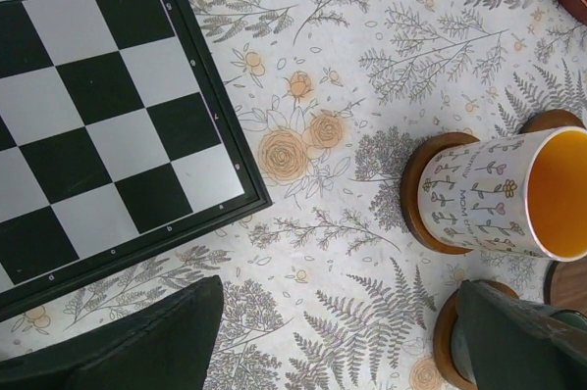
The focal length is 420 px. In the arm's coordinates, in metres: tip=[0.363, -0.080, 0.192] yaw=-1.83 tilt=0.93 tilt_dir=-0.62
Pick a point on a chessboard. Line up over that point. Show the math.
Chessboard: pixel (92, 166)
Going straight down, the gripper lands at: (241, 259)
Offset right in the image ≈ -0.092 m
Offset up in the image ≈ 0.059 m
Image right, in the arm's axes = (cos(yaw), sin(yaw)) = (cos(-1.83), sin(-1.83)) = (-0.256, -0.967)
Image up, in the arm's axes = (-sin(yaw), cos(yaw)) = (0.967, -0.256)
Move = offset right × image right + offset up × image up = -0.092 × (-0.256, -0.967) + 0.059 × (0.967, -0.256) = (0.081, 0.074) m
New position = tip + move = (0.363, -0.080) + (0.081, 0.074) = (0.444, -0.006) m
Length of the move = √(0.081² + 0.074²) = 0.110 m
Lined up before moving (within 0.02 m)? 0.110 ≥ 0.02, so no
